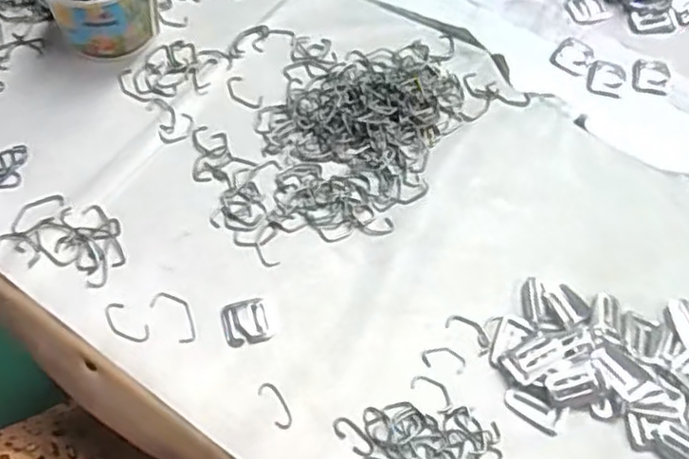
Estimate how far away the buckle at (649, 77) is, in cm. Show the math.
Opposite edges: (631, 77), (670, 77)
Physical size: about 3.5 cm
Size in the image = 670 - 631 = 39 px
Focal length: about 680 px
Distance from the camera = focal length * physical size / size in the image = 680 * 3.5 / 39 = 61.0 cm
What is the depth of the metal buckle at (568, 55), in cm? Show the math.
Opposite edges: (555, 48), (588, 66)
Physical size: about 3.4 cm
Size in the image = sqrt((588 - 555)^2 + (66 - 48)^2) = 38 px
Distance from the camera = focal length * physical size / size in the image = 680 * 3.4 / 38 = 60.8 cm
